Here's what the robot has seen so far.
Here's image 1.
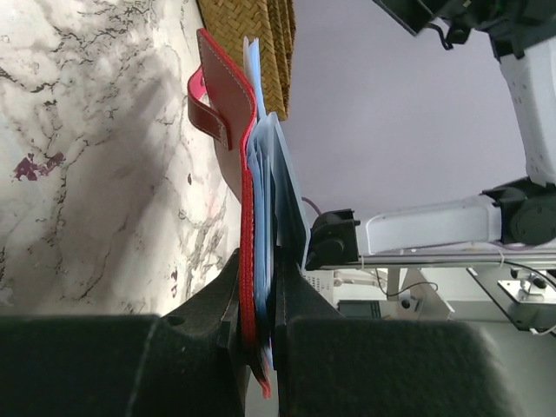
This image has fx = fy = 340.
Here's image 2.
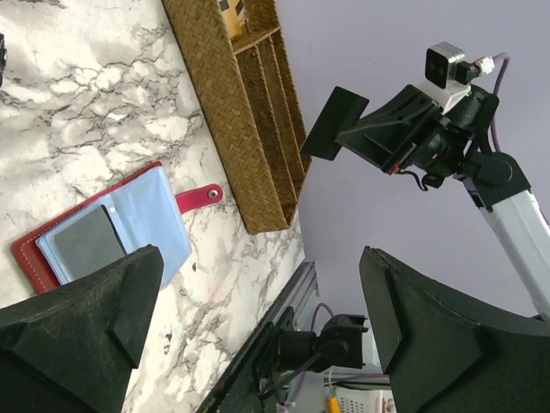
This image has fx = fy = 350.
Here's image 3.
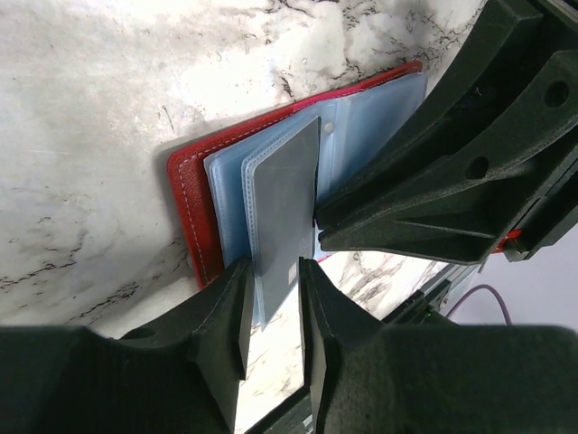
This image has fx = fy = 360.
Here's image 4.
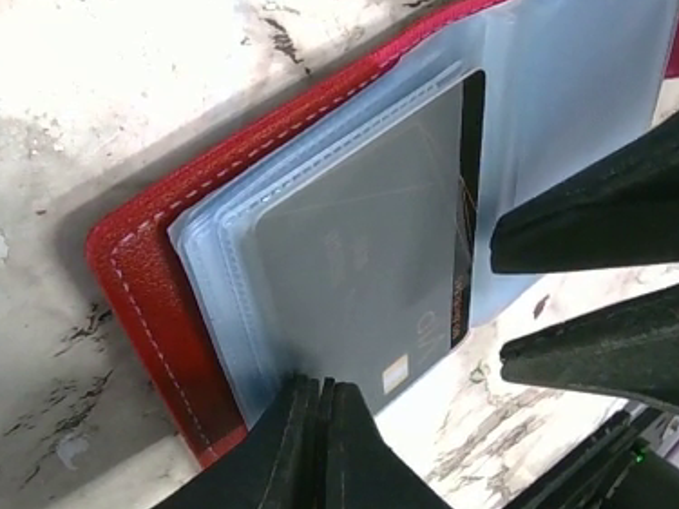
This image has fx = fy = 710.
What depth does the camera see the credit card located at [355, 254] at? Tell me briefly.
The credit card located at [355, 254] sits about 14cm away.
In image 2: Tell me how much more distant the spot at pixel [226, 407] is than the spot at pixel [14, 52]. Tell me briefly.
Just about 20cm.
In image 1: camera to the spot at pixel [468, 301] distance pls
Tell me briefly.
The depth is 314cm.
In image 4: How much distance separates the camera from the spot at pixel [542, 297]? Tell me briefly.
It's 24cm away.
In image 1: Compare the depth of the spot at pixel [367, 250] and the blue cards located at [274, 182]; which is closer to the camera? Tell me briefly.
It's the blue cards located at [274, 182].
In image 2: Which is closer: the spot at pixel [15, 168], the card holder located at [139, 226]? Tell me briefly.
The closer one is the spot at pixel [15, 168].
